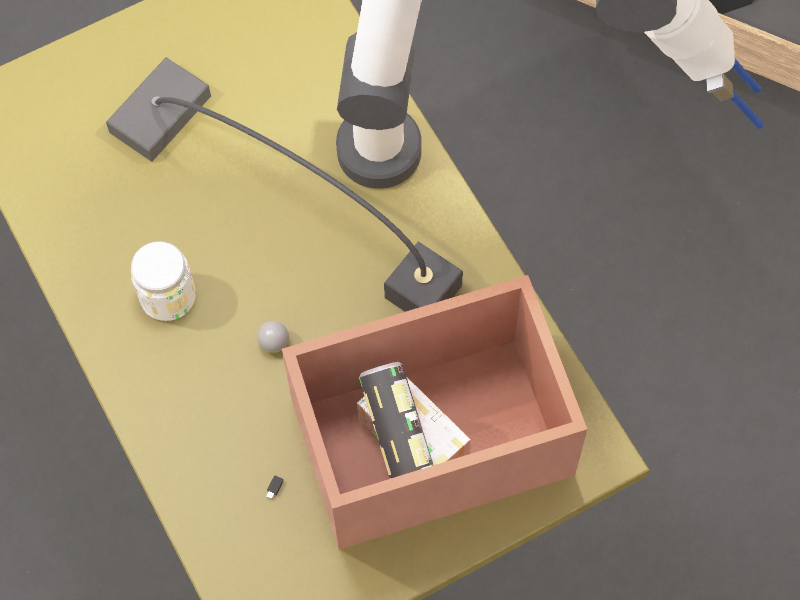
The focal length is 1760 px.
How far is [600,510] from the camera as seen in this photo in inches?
114.79

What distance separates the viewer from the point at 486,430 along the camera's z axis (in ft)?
7.074

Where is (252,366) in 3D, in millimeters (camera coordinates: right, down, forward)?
(-184, 83, 2196)

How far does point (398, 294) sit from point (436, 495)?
28.4cm

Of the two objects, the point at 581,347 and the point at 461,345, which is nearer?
the point at 461,345

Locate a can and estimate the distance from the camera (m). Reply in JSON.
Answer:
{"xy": [395, 419], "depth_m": 2.016}

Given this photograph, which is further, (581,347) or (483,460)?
(581,347)

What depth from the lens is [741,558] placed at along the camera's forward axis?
288.1cm

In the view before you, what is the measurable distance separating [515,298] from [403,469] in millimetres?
244

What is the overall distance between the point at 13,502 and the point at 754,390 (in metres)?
1.263

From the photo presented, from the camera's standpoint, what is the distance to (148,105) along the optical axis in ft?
7.576

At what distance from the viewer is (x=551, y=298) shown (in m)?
3.069

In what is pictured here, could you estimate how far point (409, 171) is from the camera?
7.482 feet

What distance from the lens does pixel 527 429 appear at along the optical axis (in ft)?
7.074

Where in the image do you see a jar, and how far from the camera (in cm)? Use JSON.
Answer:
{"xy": [162, 281], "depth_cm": 213.8}

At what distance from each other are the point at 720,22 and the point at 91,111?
2.810 feet

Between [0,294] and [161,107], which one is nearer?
[161,107]

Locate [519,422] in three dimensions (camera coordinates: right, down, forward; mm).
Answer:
(147, 150, 2160)

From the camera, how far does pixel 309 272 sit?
2247 millimetres
